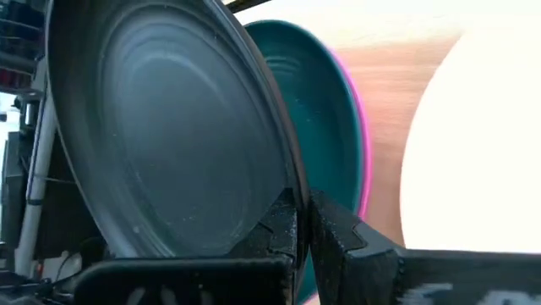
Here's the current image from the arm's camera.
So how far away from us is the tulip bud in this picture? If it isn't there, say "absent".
absent
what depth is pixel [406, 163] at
Somewhere near 5.7 in.
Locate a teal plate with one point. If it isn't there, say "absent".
[317, 102]
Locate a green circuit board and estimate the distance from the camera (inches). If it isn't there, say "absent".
absent
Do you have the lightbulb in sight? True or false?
false
